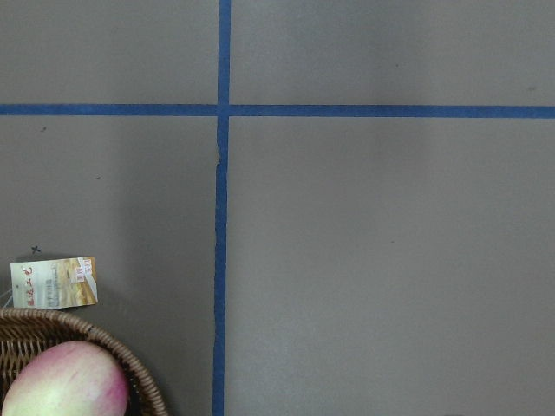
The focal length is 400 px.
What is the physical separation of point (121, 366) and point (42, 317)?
0.072m

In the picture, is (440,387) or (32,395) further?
(440,387)

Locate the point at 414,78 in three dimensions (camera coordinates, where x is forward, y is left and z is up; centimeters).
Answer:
(33.9, -11.5, 10.8)

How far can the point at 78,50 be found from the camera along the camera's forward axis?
13.83 inches

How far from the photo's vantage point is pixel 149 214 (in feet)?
1.155

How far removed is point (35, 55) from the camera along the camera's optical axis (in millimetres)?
353

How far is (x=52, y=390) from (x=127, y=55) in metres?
0.271

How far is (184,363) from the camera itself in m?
0.353

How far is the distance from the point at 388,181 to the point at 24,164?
321 millimetres

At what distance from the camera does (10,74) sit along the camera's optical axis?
35.5cm

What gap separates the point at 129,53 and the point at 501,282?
376 mm

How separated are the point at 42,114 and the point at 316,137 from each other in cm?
24.2

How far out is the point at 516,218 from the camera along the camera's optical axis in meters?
0.338

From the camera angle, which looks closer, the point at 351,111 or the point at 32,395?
the point at 32,395

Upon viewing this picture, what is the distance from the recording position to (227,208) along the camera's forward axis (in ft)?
1.145

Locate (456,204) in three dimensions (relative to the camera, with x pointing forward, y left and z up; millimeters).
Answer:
(340, -151, 2)

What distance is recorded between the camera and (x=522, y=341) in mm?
341

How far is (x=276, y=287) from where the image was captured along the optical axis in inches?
13.74

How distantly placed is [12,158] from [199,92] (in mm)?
178

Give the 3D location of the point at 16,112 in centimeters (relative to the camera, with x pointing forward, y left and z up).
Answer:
(35.5, 23.4, 8.4)

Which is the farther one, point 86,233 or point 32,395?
point 86,233
